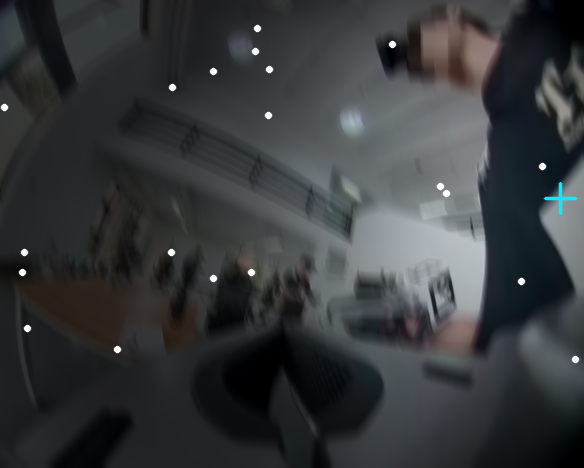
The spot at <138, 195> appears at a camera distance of 3.92 meters.
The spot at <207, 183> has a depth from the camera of 2.58 meters.
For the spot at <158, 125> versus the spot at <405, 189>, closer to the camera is the spot at <158, 125>.
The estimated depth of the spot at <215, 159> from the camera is 2.83 meters.
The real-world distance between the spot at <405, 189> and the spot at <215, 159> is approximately 7.02 meters.
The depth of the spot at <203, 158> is 2.77 meters.
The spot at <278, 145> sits 3.81 meters from the camera.
